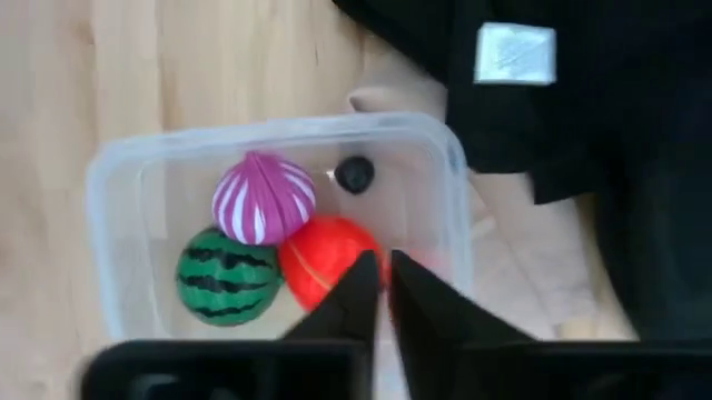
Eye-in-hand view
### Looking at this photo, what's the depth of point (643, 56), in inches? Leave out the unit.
6.2

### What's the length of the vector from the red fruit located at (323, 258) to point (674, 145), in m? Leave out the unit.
0.165

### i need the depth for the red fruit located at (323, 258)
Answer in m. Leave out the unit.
0.187

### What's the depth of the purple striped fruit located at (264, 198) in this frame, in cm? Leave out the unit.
17.2

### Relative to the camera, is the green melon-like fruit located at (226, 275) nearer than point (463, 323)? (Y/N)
N

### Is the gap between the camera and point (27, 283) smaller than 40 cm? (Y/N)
Y

